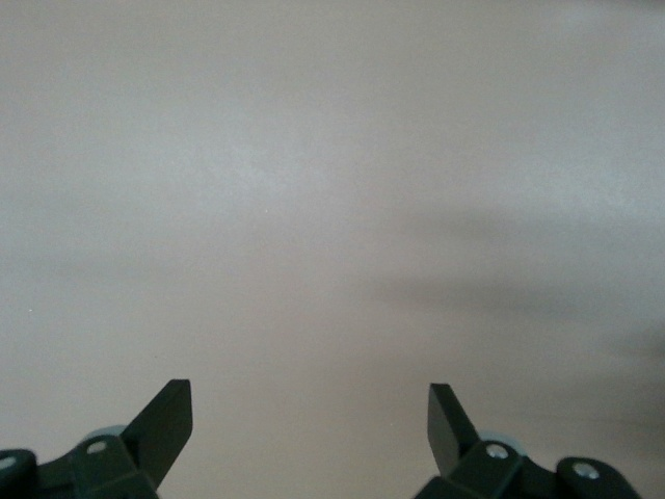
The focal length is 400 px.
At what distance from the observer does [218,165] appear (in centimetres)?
54.0

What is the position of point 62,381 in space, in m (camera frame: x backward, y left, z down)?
(-0.597, 0.409, 0.190)

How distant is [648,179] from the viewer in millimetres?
504

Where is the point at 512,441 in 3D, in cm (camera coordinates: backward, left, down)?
(-55.9, -24.8, 26.2)

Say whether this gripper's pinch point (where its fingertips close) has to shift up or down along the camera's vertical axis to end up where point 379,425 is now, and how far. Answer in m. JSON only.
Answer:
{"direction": "down", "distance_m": 0.182}

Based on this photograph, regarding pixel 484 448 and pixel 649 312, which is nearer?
pixel 484 448

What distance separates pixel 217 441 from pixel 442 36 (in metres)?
0.635

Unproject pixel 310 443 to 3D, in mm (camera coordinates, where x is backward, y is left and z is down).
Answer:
(-581, 37, 275)

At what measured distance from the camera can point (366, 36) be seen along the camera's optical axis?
1.662 feet

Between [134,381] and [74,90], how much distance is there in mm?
415

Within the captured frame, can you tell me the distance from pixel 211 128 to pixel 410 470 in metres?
0.553

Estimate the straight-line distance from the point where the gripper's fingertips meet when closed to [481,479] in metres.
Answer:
0.085

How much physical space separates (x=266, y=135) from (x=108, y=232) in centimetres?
26.3

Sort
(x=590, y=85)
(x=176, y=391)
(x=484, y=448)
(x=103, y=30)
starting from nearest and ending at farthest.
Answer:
(x=484, y=448), (x=176, y=391), (x=590, y=85), (x=103, y=30)

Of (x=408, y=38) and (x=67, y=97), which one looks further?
(x=67, y=97)

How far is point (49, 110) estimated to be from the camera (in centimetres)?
54.7

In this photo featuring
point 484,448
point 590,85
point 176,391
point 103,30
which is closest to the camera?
point 484,448

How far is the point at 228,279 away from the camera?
0.559m

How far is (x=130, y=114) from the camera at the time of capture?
1.770 feet

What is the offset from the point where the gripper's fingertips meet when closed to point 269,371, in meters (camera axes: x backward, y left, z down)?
(-0.408, 0.084, 0.105)

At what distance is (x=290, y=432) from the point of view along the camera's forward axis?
581 millimetres

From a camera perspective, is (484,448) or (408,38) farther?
(408,38)

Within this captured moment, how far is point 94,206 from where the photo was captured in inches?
22.03

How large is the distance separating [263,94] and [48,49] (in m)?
0.299

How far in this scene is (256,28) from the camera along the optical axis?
514 mm

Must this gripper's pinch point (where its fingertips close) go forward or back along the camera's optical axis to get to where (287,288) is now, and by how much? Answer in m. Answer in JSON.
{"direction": "forward", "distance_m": 0.391}

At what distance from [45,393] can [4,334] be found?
0.348 feet
